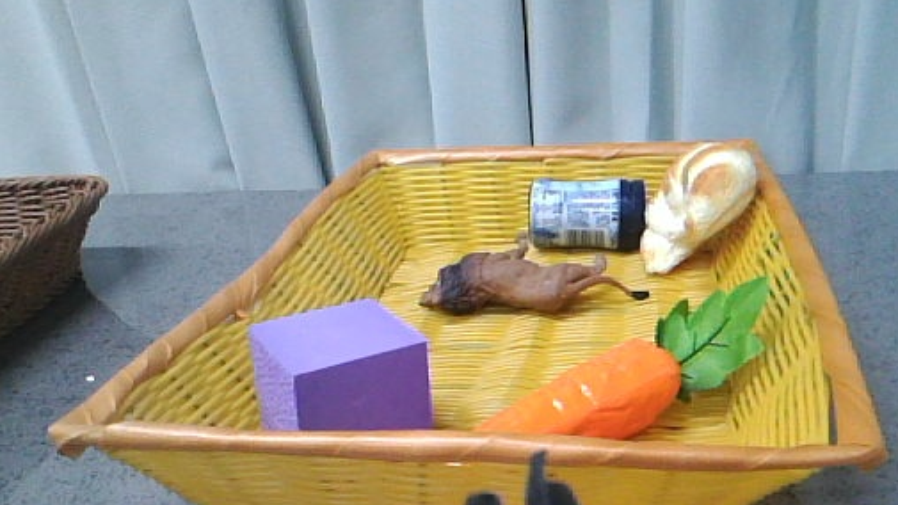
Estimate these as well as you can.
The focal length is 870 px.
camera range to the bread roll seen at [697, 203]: 19.7 in
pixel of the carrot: [591, 395]
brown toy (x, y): [511, 285]
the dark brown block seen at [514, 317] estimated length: no dark brown block visible
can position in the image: [587, 214]
